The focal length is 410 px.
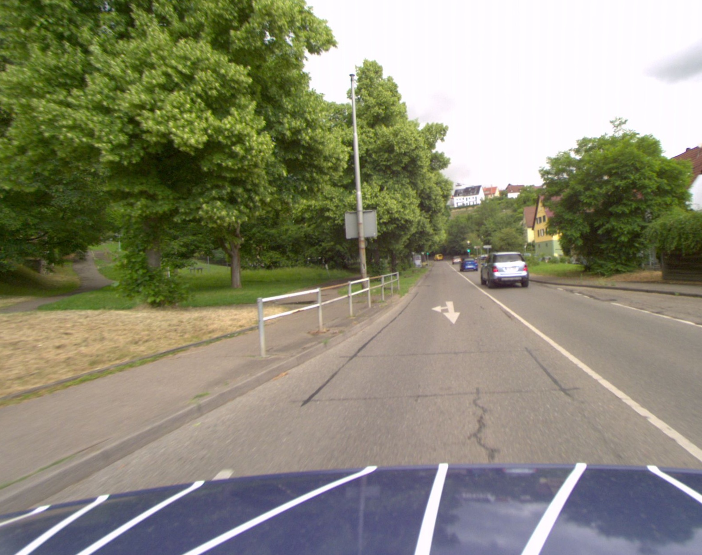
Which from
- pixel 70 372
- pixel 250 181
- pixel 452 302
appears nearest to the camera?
pixel 70 372

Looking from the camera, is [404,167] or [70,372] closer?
[70,372]

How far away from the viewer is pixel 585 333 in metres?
7.69

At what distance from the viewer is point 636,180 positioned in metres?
14.1

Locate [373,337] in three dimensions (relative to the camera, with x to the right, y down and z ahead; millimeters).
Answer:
(588, 1315, 9133)

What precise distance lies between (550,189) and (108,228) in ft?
90.5

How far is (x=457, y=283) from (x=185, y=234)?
19.0 meters

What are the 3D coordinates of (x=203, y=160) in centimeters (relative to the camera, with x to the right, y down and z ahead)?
(-335, -283, 1077)

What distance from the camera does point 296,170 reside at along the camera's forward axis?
11.8 meters

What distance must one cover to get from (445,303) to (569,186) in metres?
9.43

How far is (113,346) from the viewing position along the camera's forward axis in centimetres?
869

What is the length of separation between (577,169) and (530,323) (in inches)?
535

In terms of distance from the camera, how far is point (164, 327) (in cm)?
1030

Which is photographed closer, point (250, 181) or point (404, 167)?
point (250, 181)

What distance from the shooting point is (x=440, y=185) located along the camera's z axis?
3668cm

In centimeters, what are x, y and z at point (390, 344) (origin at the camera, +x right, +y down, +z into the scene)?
(87, 133, 823)

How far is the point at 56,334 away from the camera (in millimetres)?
9458

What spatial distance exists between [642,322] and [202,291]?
92.0 feet

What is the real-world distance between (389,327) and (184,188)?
25.1 feet

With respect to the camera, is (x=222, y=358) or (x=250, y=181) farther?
(x=250, y=181)

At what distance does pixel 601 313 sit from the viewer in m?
9.85

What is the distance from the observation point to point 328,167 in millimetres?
11308

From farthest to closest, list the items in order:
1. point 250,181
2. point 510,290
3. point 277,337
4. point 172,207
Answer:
point 510,290
point 172,207
point 250,181
point 277,337
